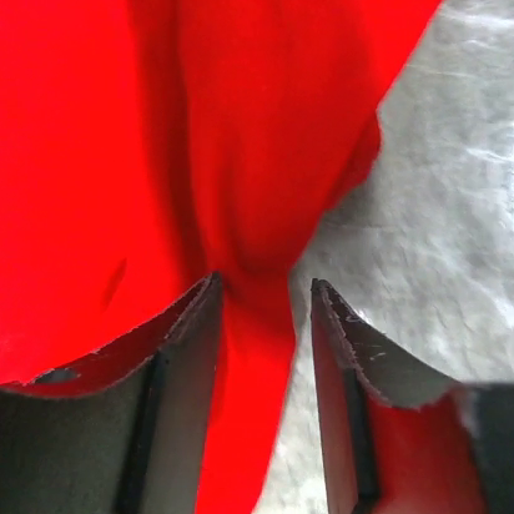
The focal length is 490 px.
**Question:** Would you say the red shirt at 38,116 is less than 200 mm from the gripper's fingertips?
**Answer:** yes

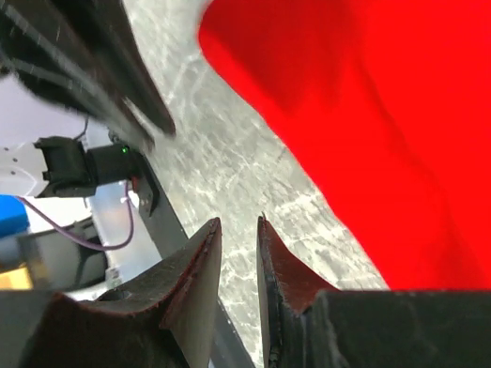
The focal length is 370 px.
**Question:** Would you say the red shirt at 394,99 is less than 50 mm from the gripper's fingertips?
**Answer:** no

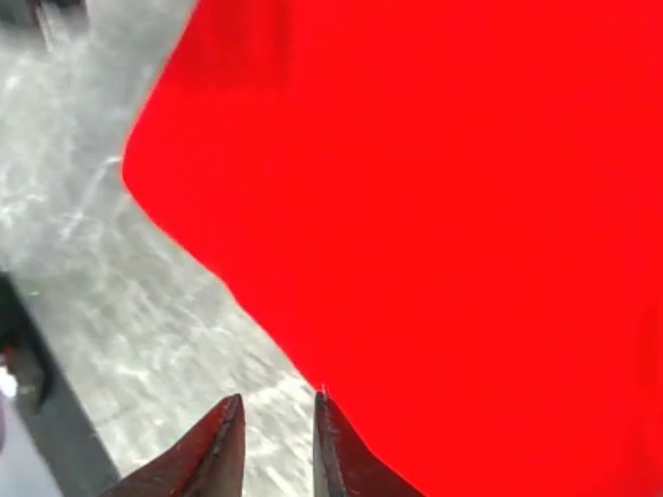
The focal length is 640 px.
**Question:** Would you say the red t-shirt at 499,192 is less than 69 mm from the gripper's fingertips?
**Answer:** no

